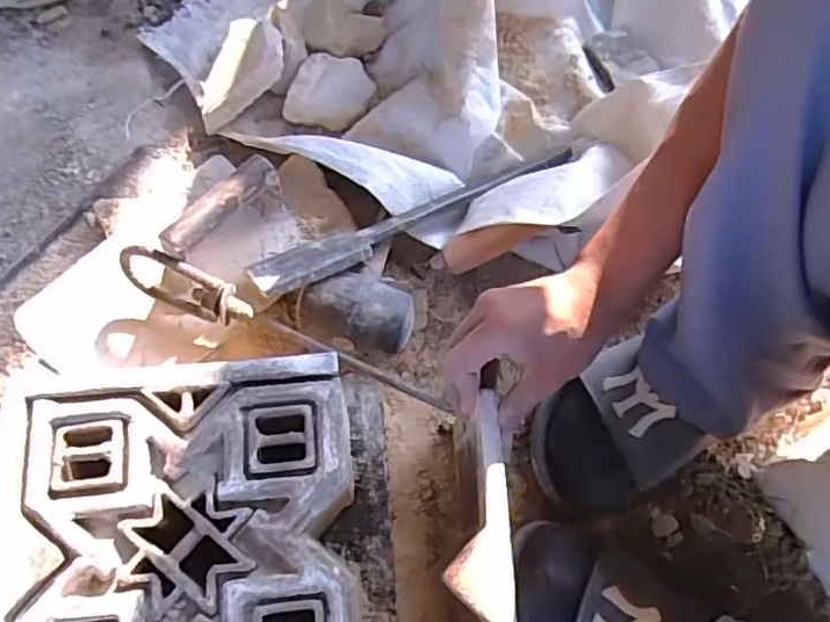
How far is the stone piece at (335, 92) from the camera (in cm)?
62.9
